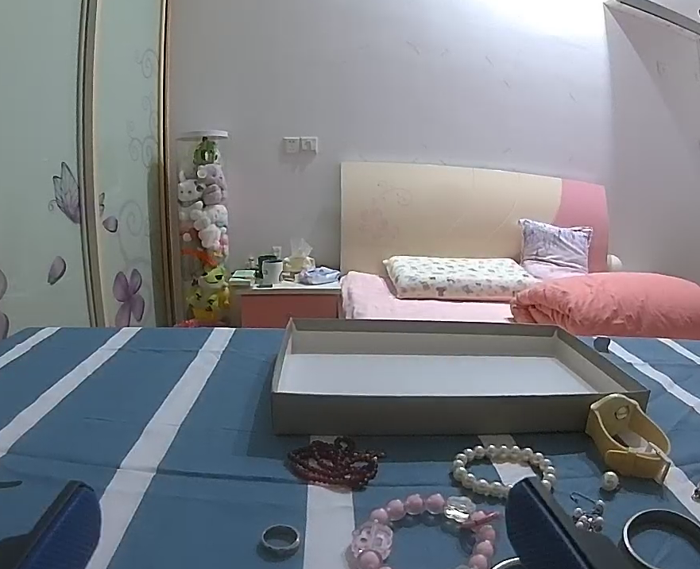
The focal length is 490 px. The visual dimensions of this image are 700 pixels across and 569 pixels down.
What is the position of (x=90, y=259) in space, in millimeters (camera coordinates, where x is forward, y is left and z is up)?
(1532, 893, 109)

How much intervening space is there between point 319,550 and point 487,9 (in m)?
2.757

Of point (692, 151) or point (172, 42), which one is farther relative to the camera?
point (692, 151)

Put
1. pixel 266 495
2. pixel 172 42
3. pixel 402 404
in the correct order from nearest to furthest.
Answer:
1. pixel 266 495
2. pixel 402 404
3. pixel 172 42

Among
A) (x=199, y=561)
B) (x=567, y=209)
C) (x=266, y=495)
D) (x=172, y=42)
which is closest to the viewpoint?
(x=199, y=561)

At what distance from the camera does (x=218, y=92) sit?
2286mm

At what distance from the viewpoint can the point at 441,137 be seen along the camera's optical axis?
2.402m

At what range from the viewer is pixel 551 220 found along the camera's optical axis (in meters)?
2.425

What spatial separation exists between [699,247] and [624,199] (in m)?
0.716

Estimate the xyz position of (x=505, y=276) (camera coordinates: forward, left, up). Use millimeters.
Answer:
(2090, -688, 46)

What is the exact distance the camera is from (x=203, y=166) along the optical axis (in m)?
2.159

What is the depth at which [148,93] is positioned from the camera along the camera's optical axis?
2.028 meters

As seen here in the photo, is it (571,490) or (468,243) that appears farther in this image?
(468,243)

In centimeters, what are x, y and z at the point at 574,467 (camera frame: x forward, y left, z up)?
(31.3, -16.7, -12.8)

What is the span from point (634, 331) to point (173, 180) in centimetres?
211.1

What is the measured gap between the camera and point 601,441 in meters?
0.322

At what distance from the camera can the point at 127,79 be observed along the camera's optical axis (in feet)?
5.813

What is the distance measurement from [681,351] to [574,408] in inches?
14.98

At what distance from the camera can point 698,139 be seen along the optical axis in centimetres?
248.3

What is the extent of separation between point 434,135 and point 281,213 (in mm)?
871

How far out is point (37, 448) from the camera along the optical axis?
29.9 centimetres

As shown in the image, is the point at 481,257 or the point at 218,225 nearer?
the point at 218,225

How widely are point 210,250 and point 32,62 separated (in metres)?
1.271
